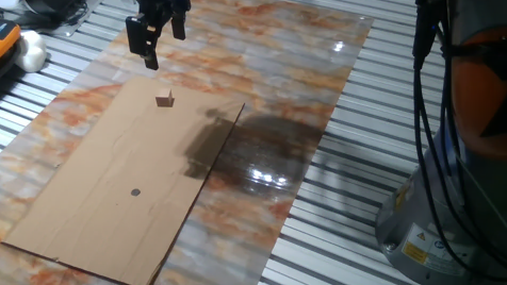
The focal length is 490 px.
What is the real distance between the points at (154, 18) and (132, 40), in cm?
4.9
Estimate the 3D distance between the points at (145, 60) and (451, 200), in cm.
50.2
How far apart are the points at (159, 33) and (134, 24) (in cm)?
5.0
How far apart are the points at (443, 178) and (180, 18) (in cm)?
48.5
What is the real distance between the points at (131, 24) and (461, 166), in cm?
50.9
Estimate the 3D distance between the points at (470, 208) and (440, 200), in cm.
3.8
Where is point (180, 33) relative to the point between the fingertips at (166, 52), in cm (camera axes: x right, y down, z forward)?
2.2, -3.7, 1.5
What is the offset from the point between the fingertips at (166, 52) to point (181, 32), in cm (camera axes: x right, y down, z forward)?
2.4, -3.8, 1.2
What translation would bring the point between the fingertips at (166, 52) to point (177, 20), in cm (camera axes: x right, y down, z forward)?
1.8, -5.4, -0.1
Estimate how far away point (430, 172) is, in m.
0.69
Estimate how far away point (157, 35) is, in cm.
76.2
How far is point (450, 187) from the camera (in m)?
0.67
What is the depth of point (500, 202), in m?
0.65
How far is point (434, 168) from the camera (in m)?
0.68
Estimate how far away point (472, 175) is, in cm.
65.5
